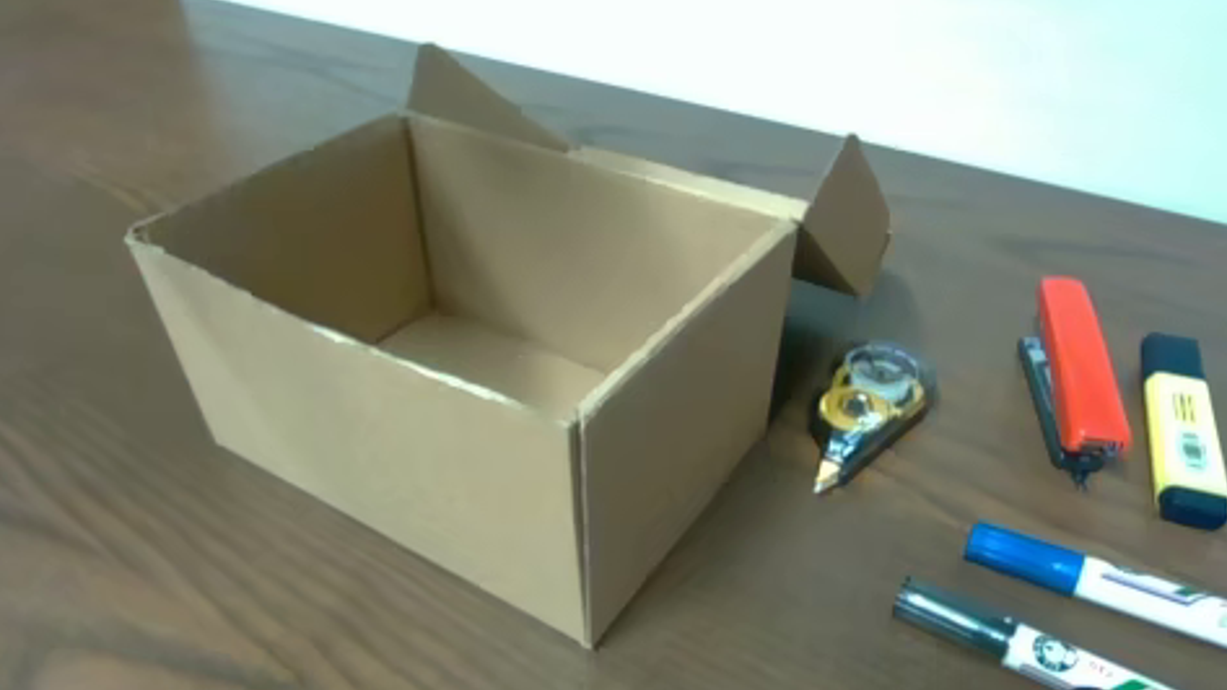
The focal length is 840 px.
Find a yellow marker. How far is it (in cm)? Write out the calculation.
Location: (1184, 447)
Edges: (1149, 435), (1216, 426)
Span in pixels = √((1216 − 1149)² + (435 − 426)²) = 68 px
Physical span ≈ 2.7 cm
Depth = focal length × physical span / span in pixels = 840 × 2.7 / 68 = 33.4 cm
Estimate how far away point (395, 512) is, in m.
0.299
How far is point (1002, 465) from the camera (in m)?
0.352
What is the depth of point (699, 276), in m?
0.333
